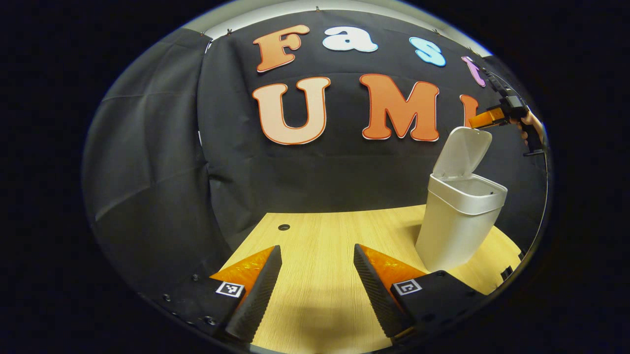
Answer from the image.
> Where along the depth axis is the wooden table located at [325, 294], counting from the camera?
The wooden table located at [325, 294] sits about 32.6 centimeters away.
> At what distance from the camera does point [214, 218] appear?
Around 53.3 centimeters.
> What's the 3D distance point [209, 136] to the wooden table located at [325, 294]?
Looks like 71.4 centimeters.
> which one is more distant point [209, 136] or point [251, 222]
That would be point [251, 222].
